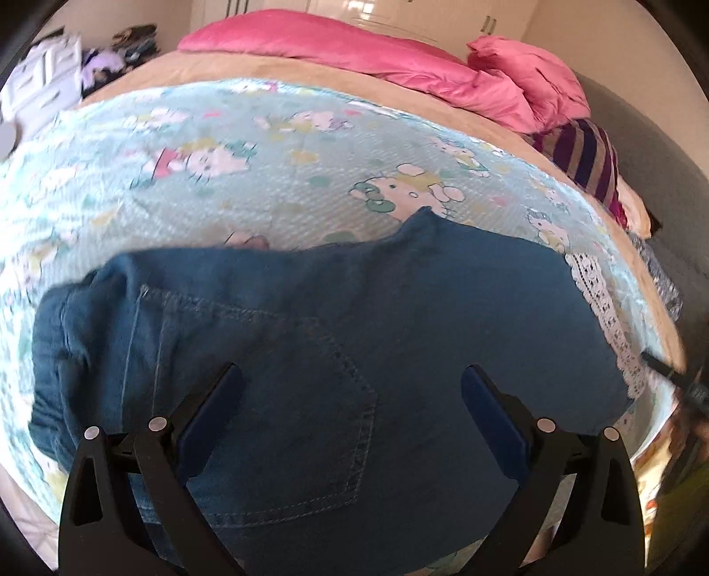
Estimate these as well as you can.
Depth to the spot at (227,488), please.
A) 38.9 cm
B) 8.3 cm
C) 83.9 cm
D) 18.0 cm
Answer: B
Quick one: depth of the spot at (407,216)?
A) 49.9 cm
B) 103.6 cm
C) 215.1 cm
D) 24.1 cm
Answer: D
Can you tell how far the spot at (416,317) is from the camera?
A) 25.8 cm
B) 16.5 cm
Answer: B
